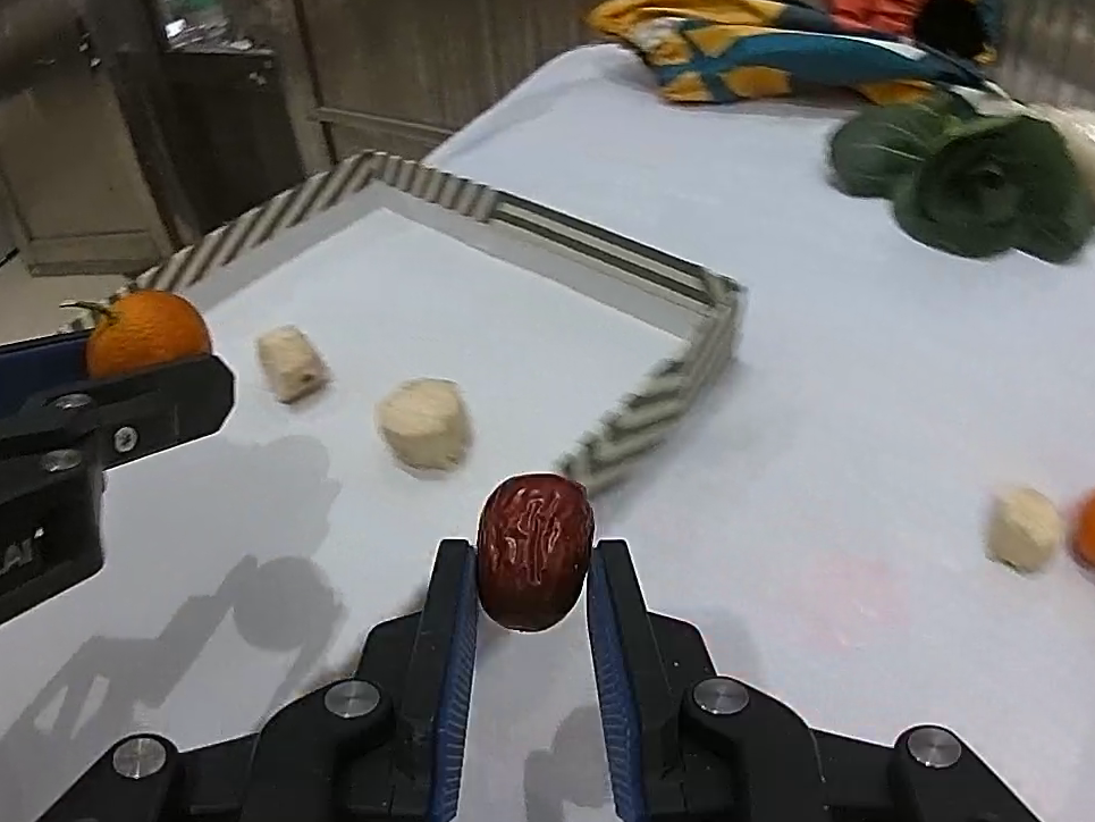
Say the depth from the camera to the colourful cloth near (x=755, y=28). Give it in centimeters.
41.6 cm

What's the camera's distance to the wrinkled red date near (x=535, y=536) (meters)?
0.116 m

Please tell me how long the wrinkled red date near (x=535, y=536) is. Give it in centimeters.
2.8 cm

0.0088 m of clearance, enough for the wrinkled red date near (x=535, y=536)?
no

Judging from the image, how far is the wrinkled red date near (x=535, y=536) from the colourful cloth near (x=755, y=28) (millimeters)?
435 mm

